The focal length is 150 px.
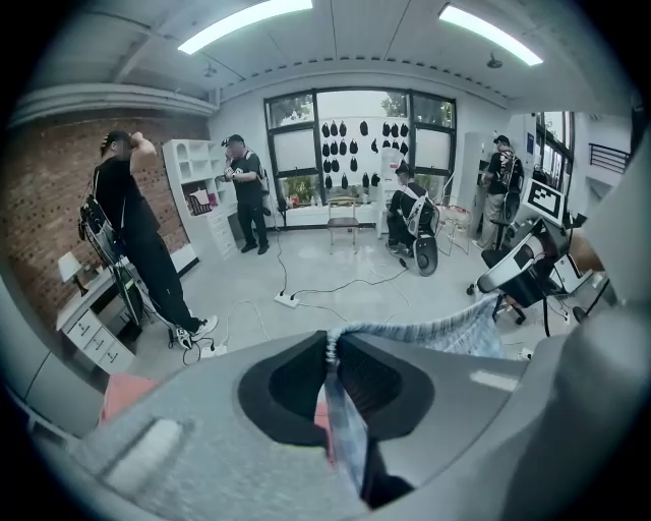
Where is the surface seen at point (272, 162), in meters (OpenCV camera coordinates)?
(-1.055, -1.722, 2.528)

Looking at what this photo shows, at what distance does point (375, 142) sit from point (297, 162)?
1474 mm

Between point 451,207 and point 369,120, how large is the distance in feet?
6.951

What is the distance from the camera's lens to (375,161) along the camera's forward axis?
2.497 m

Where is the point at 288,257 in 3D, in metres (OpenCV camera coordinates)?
(-0.545, 0.048, 2.043)

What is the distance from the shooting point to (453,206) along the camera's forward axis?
90.55 inches

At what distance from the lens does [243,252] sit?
7.403 feet

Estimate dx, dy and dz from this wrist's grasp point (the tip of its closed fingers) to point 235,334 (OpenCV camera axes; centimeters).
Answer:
(-76.4, 59.7, 94.5)

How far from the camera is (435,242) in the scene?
1.494m

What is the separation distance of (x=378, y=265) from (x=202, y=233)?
246.7 cm

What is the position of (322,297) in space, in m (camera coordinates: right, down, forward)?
(-0.052, 0.401, 1.389)

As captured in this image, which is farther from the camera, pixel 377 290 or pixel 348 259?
pixel 348 259

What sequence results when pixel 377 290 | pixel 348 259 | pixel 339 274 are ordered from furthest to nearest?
pixel 348 259
pixel 339 274
pixel 377 290

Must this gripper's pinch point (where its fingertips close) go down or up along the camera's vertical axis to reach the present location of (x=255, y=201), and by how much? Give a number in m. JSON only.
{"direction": "up", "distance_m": 0.753}

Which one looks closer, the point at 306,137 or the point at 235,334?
the point at 235,334

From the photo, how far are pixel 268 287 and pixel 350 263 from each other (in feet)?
3.234

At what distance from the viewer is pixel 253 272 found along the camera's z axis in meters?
1.791

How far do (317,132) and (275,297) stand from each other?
2.749 meters

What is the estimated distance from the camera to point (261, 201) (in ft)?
6.443

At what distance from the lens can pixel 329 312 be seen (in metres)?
1.230

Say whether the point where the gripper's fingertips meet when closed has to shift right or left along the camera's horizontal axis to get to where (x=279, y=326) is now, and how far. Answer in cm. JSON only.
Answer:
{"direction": "left", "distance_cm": 40.3}

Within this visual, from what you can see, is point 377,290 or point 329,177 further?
point 329,177

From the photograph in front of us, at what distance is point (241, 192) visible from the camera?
177.1 centimetres

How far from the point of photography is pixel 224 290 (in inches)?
59.58

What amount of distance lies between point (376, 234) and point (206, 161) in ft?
10.227

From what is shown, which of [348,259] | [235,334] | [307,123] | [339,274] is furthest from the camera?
[307,123]

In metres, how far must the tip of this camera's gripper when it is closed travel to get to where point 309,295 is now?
1.366
